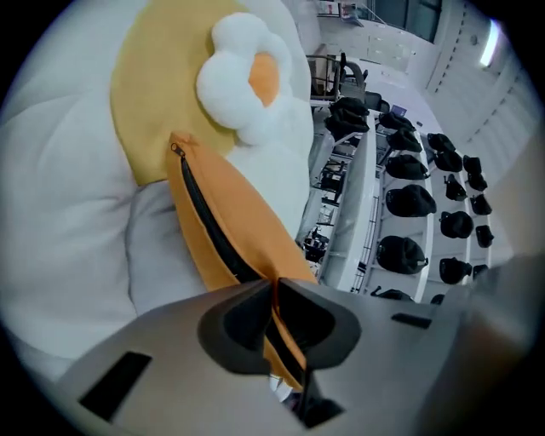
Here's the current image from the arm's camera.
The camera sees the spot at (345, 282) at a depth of 42.8cm.
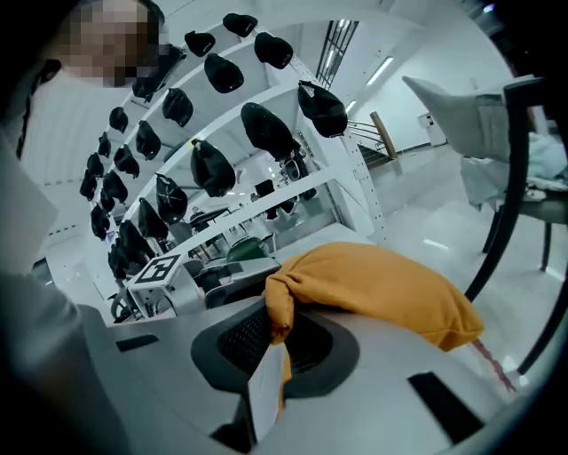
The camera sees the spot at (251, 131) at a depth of 38.9cm.
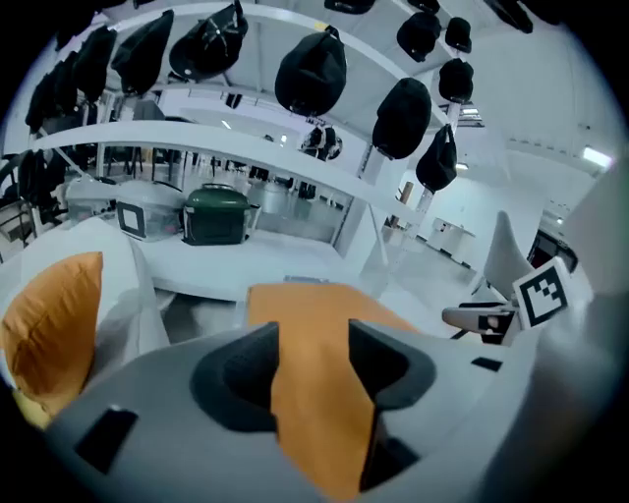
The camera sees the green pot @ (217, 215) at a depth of 56.2cm.
